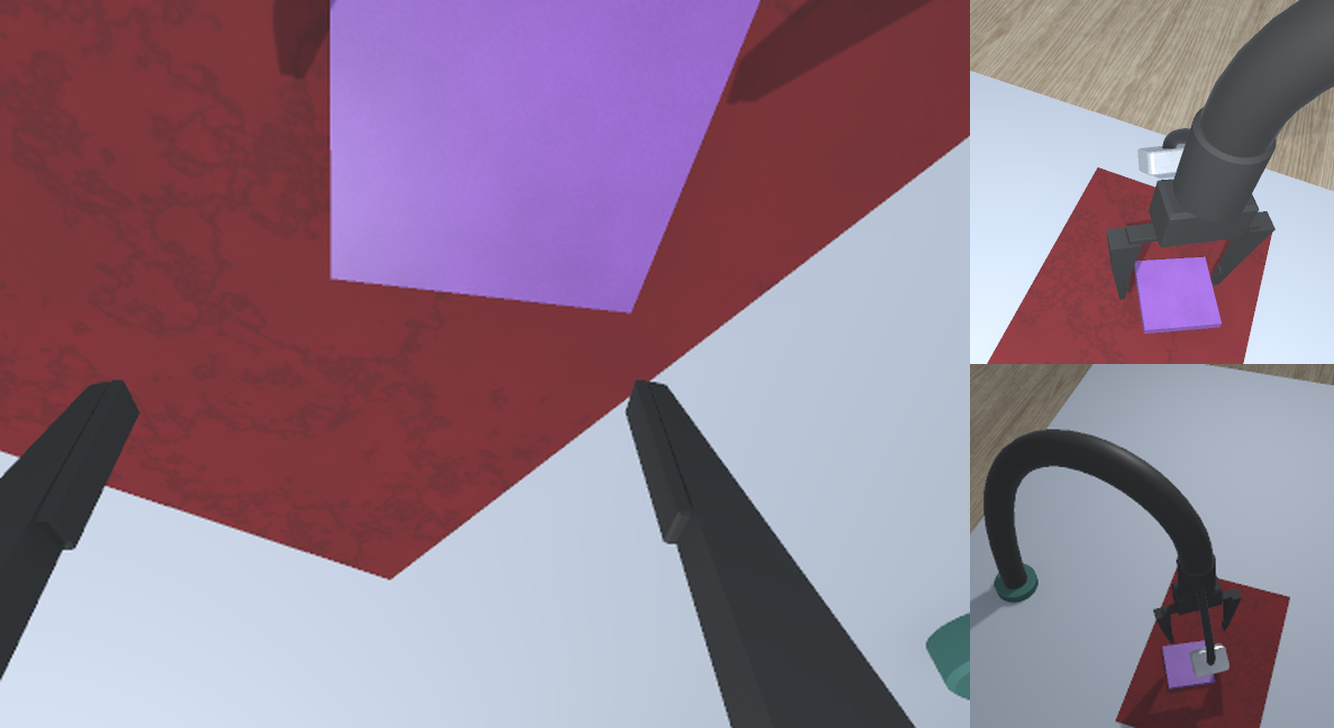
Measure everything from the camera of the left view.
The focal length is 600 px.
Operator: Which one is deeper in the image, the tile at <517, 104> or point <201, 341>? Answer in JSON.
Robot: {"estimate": "point <201, 341>"}
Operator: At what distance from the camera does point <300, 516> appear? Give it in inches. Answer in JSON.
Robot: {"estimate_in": 10.5}
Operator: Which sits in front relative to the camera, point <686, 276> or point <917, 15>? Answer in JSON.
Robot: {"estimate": "point <917, 15>"}
